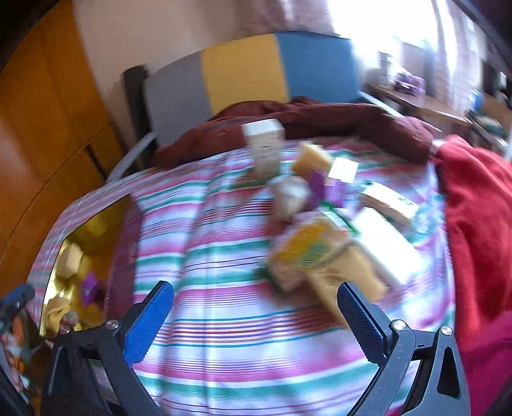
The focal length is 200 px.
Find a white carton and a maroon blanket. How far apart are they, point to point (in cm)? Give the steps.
White carton: at (263, 147), depth ≈ 29.6 cm
Maroon blanket: at (319, 122), depth ≈ 39.3 cm
Gap in the image plane ≈ 17.7 cm
Depth gap = 39.3 − 29.6 = 9.7 cm
Total distance = √(gap in the image plane² + depth gap²) = √(17.7² + 9.7²) = 20.2 cm
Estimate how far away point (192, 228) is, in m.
0.313
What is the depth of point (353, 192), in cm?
29.3
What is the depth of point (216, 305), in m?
0.206
